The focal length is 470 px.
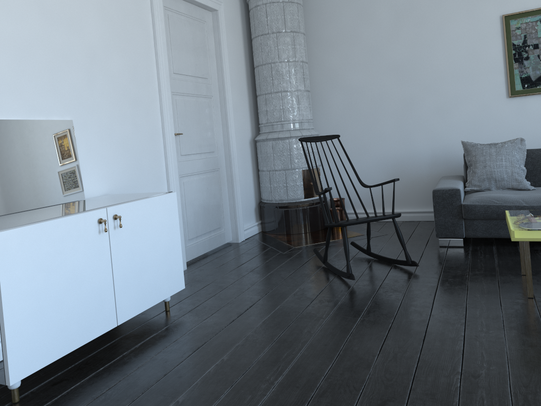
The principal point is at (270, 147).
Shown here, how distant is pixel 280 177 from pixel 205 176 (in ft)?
2.92

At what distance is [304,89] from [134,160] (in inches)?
87.4

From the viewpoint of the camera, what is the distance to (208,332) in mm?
2502

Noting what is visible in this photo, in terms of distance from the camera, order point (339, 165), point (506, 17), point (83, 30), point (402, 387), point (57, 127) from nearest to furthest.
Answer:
point (402, 387) < point (57, 127) < point (83, 30) < point (506, 17) < point (339, 165)

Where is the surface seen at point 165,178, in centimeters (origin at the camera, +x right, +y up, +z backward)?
(-85, -25, -374)

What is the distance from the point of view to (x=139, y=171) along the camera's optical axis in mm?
3466

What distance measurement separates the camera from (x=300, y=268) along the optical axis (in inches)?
141

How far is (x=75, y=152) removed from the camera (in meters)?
2.90

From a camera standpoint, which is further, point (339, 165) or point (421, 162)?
point (339, 165)

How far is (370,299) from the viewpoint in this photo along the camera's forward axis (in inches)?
110

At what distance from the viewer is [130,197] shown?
6.57 metres

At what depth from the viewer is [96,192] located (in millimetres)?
3071

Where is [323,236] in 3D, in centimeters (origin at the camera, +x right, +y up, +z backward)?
(53, -89, -466)

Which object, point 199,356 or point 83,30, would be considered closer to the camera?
point 199,356

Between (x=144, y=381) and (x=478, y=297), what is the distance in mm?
1861

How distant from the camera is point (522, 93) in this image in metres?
4.54

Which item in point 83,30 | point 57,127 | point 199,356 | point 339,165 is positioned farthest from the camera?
point 339,165

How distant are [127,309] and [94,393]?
1.73 feet

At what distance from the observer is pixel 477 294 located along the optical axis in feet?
8.88

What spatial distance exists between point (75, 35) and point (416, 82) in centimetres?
341

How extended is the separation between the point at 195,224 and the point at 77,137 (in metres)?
1.53

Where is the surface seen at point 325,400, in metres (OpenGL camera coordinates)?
(0.21, -0.96, -1.76)
